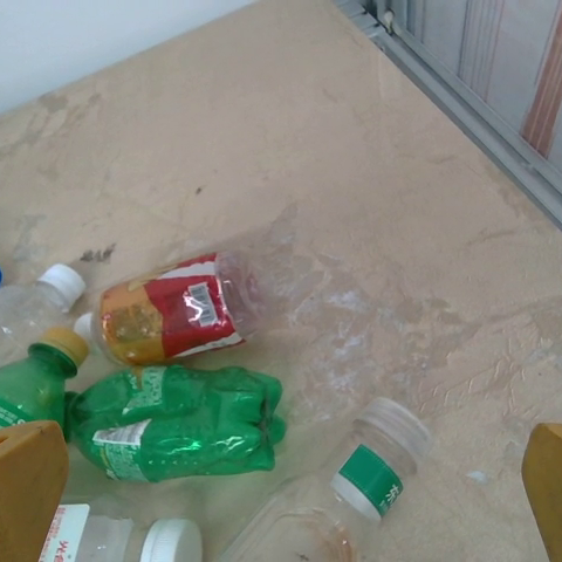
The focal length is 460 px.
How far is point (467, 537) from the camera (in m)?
0.24
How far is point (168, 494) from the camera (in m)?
0.28
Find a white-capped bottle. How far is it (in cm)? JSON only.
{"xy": [323, 518], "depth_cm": 20.8}
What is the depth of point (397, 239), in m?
0.34
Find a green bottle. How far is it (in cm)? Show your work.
Pixel: (149, 424)
Endpoints: (172, 365), (179, 475)
Span in pixels = √((179 - 172)² + (475 - 365)²) = 110 px
True span ≈ 6.4 cm
Depth = focal length · true span / span in pixels = 460 · 6.4 / 110 = 26.8 cm
